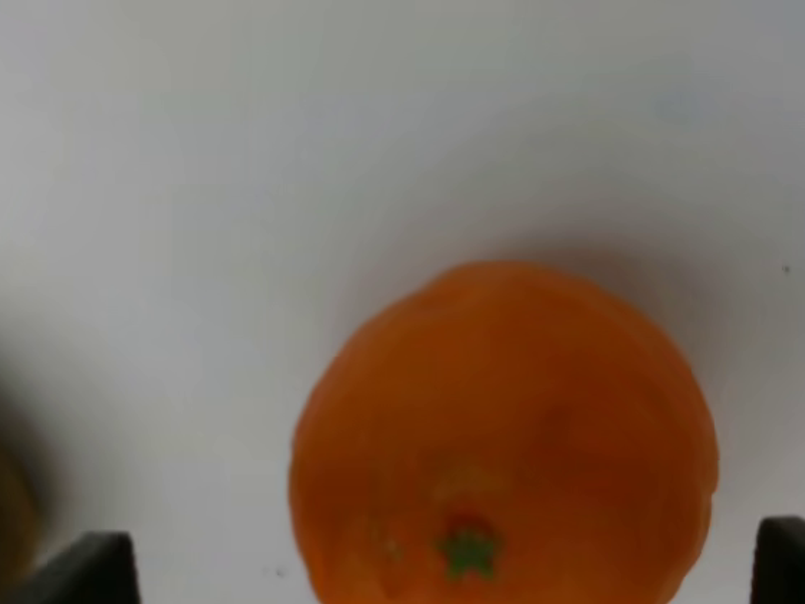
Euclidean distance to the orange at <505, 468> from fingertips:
0.7 in
